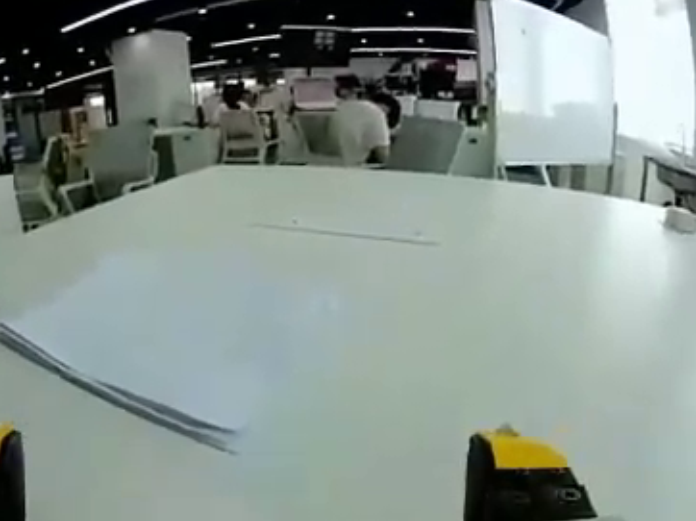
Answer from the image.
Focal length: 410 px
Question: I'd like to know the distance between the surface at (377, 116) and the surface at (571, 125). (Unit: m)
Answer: 1.33 m

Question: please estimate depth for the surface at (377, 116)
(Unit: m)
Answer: 2.46 m

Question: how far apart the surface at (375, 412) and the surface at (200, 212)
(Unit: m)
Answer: 0.59 m

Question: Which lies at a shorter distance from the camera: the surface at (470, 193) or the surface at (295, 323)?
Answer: the surface at (295, 323)

